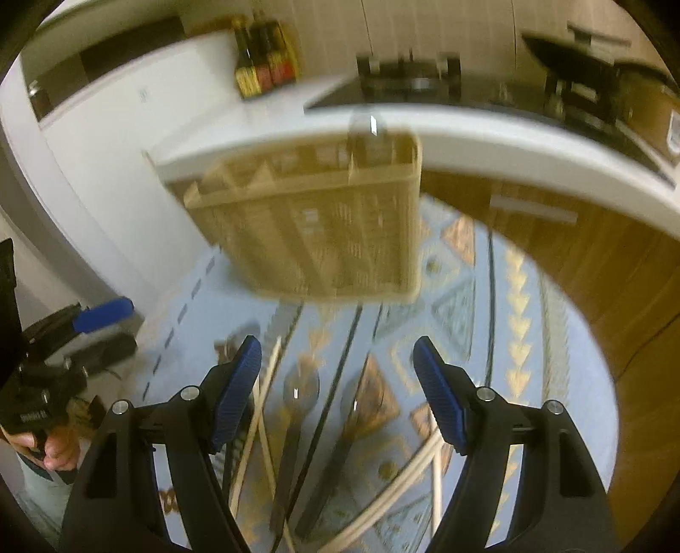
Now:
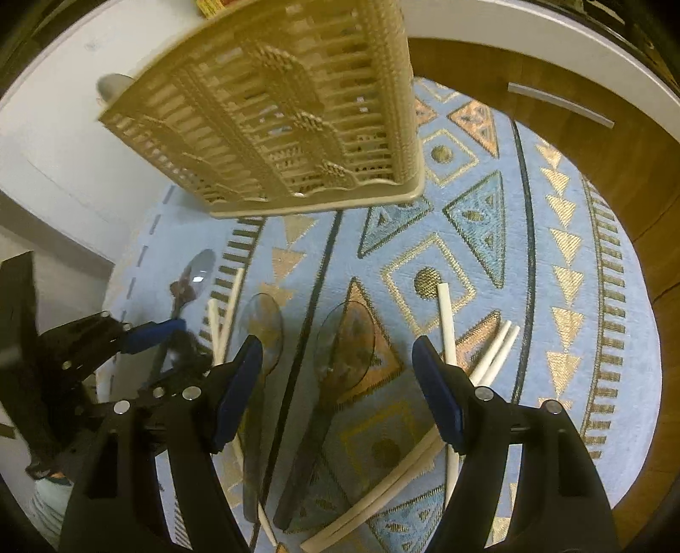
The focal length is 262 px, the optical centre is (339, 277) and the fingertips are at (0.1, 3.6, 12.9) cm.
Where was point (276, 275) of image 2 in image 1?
[312, 348]
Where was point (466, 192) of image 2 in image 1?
[449, 294]
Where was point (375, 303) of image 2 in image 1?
[383, 369]
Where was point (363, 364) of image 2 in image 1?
[374, 410]
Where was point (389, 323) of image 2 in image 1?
[392, 383]
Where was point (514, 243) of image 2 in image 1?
[479, 328]
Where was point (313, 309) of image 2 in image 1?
[339, 373]
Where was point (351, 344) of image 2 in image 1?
[366, 397]
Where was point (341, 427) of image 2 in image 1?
[357, 454]
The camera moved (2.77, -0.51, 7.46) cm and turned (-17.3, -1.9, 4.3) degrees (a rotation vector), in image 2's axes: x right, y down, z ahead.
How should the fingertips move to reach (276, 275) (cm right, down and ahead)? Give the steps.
In image 1: (312, 348)
Lens distortion: small
Without the rotation = (312, 348) rotated by (17.3, 1.9, -4.3) degrees = (324, 269)
Disparity in x = 324 − 276 = 48 px
Pixels from centre = 324 − 339 = -15 px
Depth = (focal length × move right − pixels from centre × move ahead) ÷ disparity = (262 × 2.77 − (-15) × 7.46) ÷ 48 = (725.74 − (-111.9)) ÷ 48 = 837.64 ÷ 48 = 17.5 cm
Right of the camera = (x − centre x) × depth ÷ focal length = (276 − 339) × 17.5 ÷ 262 = -4.2 cm
Down from the camera = (y − centre y) × depth ÷ focal length = (275 − 277) × 17.5 ÷ 262 = -0.1 cm
Offset = (right, down, depth) − fingertips = (-4.2, -0.1, 17.5) − (0.1, 3.6, 12.9) = (-4.3, -3.7, 4.6) cm
Between the fingers? no
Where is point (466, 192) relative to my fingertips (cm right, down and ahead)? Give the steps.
In image 1: (449, 294)
Lens distortion: too large to triangulate
Depth by eye ≈ 15.4 cm
Right of the camera ≈ 8.5 cm
Down from the camera ≈ -5.6 cm
Offset = (right, down, depth) − fingertips = (8.5, -5.6, 15.4) − (0.1, 3.6, 12.9) = (8.4, -9.2, 2.5) cm
Between the fingers? no
